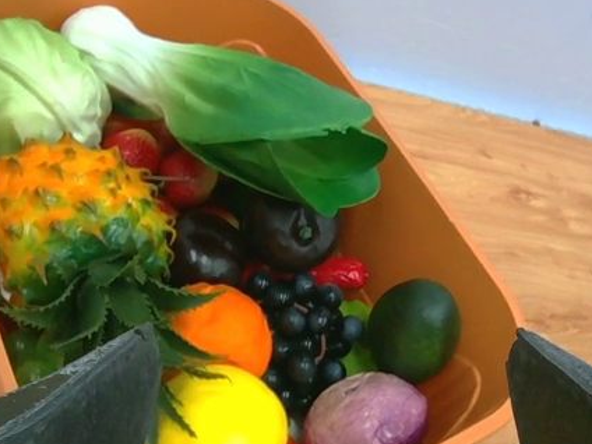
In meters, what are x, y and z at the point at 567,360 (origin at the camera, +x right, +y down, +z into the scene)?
(0.053, 0.027, 0.113)

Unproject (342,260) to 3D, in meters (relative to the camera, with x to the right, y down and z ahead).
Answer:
(0.033, 0.028, 0.423)

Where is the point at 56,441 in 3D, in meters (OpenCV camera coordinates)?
(-0.037, 0.034, 0.094)

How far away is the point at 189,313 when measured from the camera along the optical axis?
32.6cm

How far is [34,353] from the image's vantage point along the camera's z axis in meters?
0.30

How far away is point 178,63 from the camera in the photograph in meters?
0.38

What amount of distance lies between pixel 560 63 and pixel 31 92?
0.69 m

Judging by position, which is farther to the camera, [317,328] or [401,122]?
[401,122]

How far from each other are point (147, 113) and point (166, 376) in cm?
19.6

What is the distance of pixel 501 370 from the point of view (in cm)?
33.8

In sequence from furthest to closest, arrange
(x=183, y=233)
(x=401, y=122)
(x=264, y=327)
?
(x=401, y=122)
(x=183, y=233)
(x=264, y=327)

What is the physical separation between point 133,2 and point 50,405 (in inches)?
16.21

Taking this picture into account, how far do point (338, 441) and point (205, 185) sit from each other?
190mm

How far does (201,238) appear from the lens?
0.37 m

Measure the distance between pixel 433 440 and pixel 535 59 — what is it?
2.041ft

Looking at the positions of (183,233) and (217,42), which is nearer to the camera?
(183,233)

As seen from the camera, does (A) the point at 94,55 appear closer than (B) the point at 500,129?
Yes

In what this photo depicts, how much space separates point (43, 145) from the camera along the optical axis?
0.33m

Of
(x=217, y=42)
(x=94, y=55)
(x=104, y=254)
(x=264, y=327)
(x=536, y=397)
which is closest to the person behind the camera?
(x=536, y=397)

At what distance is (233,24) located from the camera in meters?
0.50

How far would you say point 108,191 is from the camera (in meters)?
0.31

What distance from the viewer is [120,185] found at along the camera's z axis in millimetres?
325

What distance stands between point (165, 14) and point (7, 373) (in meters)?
0.32
